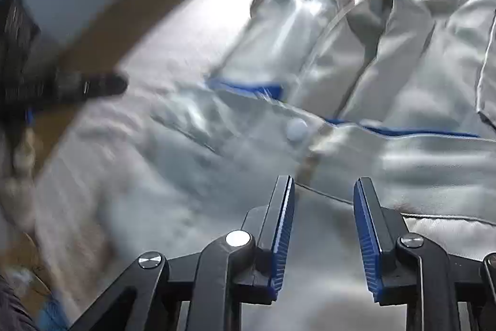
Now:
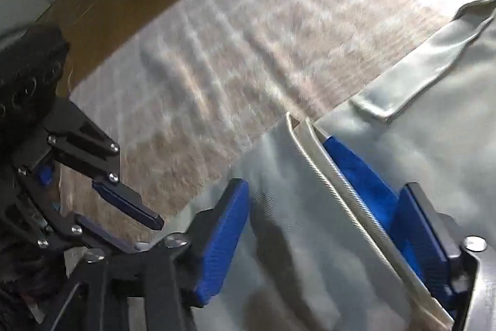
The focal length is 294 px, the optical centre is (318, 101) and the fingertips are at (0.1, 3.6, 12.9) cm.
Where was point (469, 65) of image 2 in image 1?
[255, 28]
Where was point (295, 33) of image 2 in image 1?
[172, 72]
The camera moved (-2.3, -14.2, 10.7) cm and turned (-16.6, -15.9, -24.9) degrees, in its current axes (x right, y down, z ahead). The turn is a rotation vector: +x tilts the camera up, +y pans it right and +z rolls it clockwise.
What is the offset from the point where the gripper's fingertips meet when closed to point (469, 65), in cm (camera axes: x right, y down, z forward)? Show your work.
In image 1: (255, 28)
Lens distortion: noticeable, but triangulation still works here
Corrected for the turn = (255, 28) rotated by (16.6, 15.9, 24.9) degrees = (394, -74)
Disparity in y = -74 − 65 = -139 px
Pixels from centre = -74 − 101 = -175 px
Depth = (focal length × move down − pixels from centre × move ahead) ÷ disparity = (294 × (-14.2) − (-175) × 10.7) ÷ (-139) = (-4174.8 − (-1872.5)) ÷ (-139) = -2302.3 ÷ (-139) = 16.6 cm
Right of the camera ≈ 9.5 cm
Down from the camera ≈ -2.3 cm
Offset = (right, down, depth) − fingertips = (9.5, -2.3, 16.6) − (0.1, 3.6, 12.9) = (9.4, -5.9, 3.7) cm
If I closed now, would that point be between the fingertips? no
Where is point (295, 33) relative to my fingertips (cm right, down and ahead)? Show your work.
In image 1: (172, 72)
Lens distortion: too large to triangulate
Estimated depth ≈ 26.5 cm
Right of the camera ≈ -2.1 cm
Down from the camera ≈ -6.3 cm
Offset = (right, down, depth) − fingertips = (-2.1, -6.3, 26.5) − (0.1, 3.6, 12.9) = (-2.2, -9.9, 13.6) cm
If I closed now, would that point be between the fingertips? no
